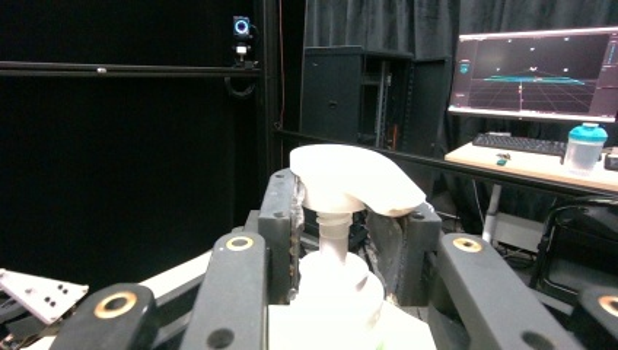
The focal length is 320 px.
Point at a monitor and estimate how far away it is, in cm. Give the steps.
Pixel: (534, 75)
Opposite edges: (532, 118), (535, 31)
Span in pixels = sqrt((535 - 532)^2 + (118 - 31)^2) = 87 px
Physical span ≈ 35.2 cm
Depth = focal length * physical span / span in pixels = 320 * 35.2 / 87 = 129.5 cm
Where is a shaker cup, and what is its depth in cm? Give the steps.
Pixel: (583, 146)
Opposite edges: (580, 173), (590, 123)
Span in pixels = sqrt((590 - 580)^2 + (173 - 123)^2) = 51 px
Physical span ≈ 16.0 cm
Depth = focal length * physical span / span in pixels = 320 * 16.0 / 51 = 100.4 cm
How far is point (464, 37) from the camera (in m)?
1.43
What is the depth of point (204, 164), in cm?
156.0
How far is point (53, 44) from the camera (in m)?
1.00
